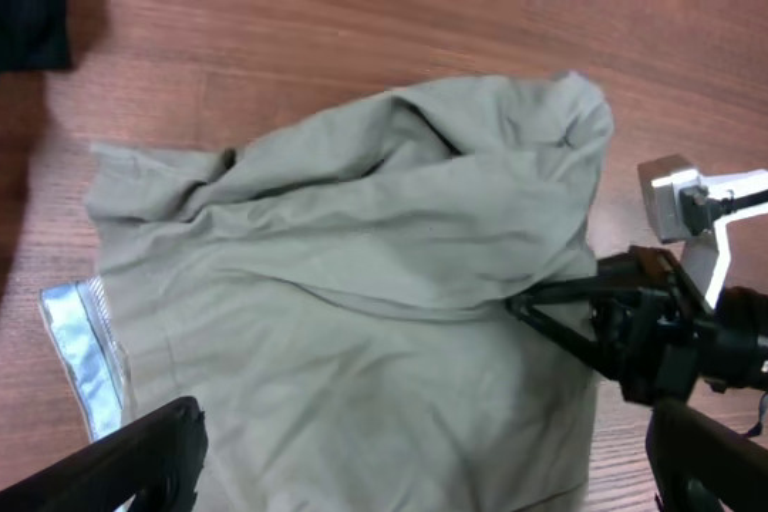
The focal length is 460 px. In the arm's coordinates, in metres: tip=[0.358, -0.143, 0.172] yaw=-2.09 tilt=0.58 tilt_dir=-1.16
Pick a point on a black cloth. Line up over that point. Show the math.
Black cloth: pixel (20, 26)
Spot straight below the gripper: (315, 314)
Error right in the image: about -0.126 m
Error up in the image: about 0.130 m
Image right, in the arm's axes = (cos(yaw), sin(yaw)) = (cos(-2.09), sin(-2.09)) = (-0.496, -0.868)
Image up, in the arm's axes = (-sin(yaw), cos(yaw)) = (0.868, -0.496)
Move = error right * image right + error up * image up = -0.126 * (-0.496, -0.868) + 0.130 * (0.868, -0.496) = (0.175, 0.045) m
New position = tip + move = (0.358, -0.143) + (0.175, 0.045) = (0.533, -0.098) m
Distance to move = sqrt(0.175^2 + 0.045^2) = 0.181 m
Lined up before the move (within 0.02 m)? 0.181 >= 0.02, so no
